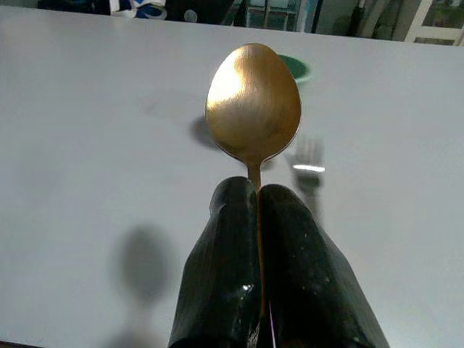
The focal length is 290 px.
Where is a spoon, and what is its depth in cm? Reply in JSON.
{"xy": [254, 105], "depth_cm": 12.9}
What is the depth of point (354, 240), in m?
0.228
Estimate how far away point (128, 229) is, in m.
0.221
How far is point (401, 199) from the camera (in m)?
0.264
